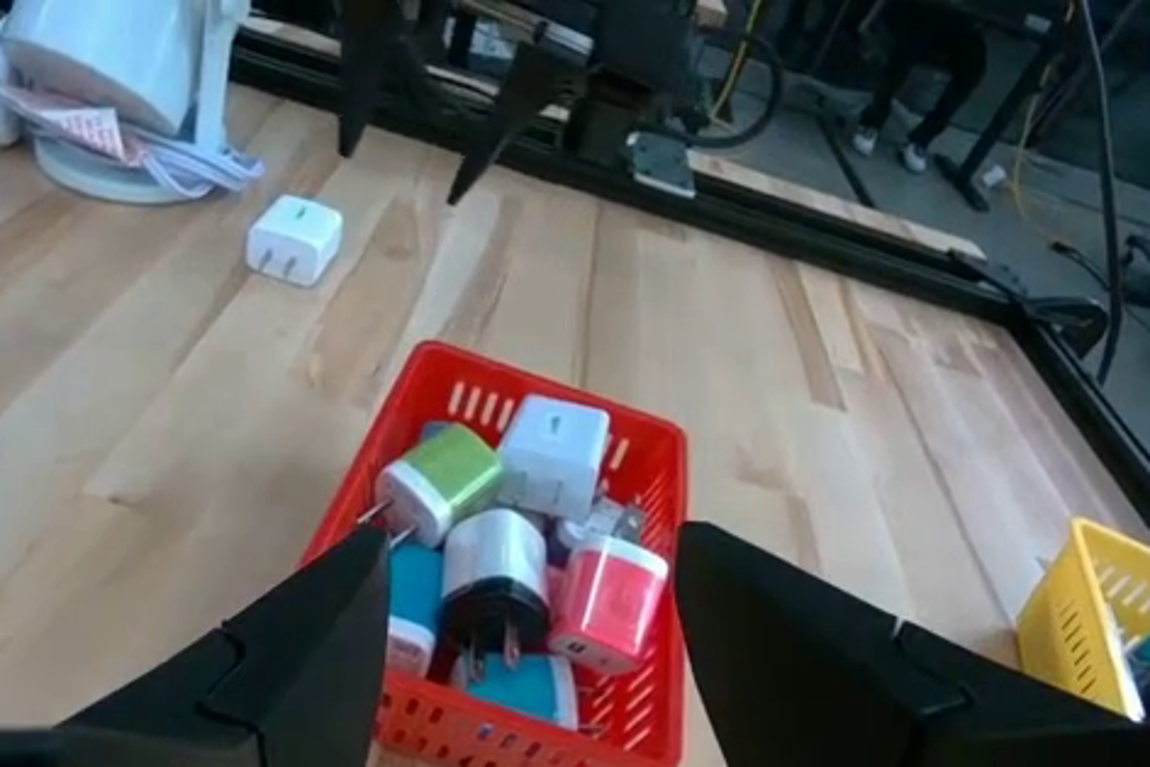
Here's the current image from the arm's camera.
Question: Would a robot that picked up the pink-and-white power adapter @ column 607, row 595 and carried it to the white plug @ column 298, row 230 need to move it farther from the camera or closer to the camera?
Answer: farther

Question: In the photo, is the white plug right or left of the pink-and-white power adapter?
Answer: left

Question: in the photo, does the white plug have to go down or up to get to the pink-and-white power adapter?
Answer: down

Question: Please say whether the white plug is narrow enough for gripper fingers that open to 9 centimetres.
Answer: Yep

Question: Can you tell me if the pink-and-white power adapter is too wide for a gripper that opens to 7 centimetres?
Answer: Nope

